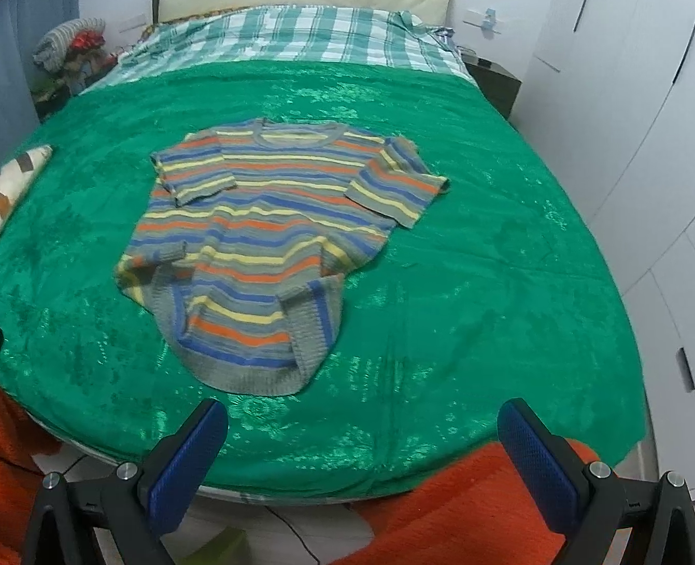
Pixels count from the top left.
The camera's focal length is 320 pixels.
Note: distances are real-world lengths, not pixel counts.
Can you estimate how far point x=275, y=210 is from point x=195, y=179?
about 15.4 centimeters
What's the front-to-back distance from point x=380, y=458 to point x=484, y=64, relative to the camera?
about 103.2 centimeters
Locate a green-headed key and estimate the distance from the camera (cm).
can't see any green-headed key
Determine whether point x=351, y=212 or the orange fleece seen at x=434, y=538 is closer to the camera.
the orange fleece seen at x=434, y=538
